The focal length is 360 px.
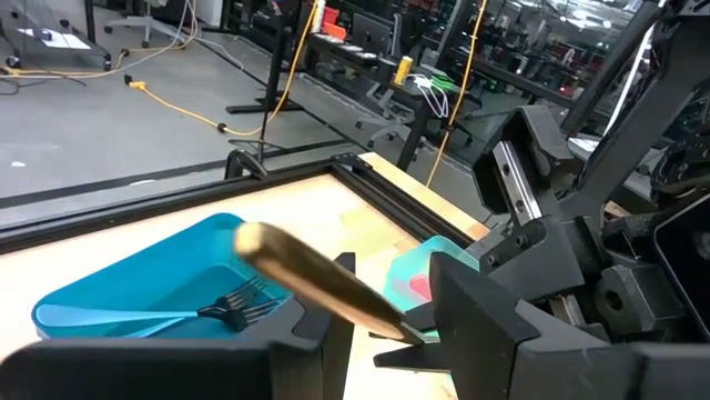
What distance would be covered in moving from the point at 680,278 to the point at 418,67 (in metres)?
2.243

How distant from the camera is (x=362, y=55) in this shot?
2.051 metres

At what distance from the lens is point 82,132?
2012mm

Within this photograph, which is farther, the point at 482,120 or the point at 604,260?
the point at 482,120

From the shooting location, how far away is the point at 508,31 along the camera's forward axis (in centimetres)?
331.8

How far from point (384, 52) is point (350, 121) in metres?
1.330

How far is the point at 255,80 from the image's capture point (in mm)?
3648

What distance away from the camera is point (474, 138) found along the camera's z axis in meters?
3.746

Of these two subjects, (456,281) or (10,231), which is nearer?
(456,281)

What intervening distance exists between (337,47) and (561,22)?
2.207 metres

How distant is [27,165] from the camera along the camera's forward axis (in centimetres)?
167.2

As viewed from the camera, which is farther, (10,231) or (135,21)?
(135,21)

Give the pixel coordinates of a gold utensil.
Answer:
(322, 282)

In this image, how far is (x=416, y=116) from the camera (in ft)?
7.033

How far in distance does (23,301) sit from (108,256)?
0.077m

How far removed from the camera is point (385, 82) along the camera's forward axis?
195.5 cm

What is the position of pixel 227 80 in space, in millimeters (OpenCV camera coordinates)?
(-1241, -1170, 3405)

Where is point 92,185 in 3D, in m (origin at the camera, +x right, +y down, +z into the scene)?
(-1.265, -0.089, 1.694)
